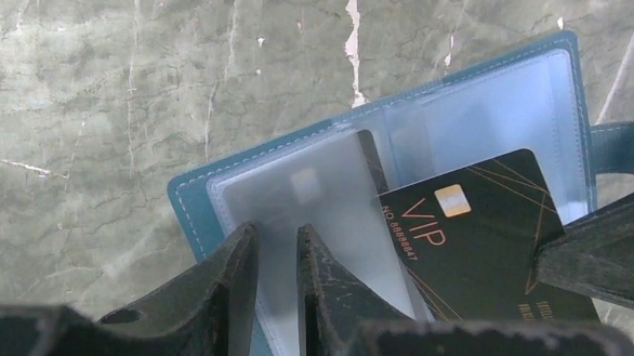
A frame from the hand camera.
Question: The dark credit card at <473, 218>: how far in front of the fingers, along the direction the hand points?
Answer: 5 mm more.

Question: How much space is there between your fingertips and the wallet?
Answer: 93 mm, roughly.

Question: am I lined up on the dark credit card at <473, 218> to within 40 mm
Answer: No

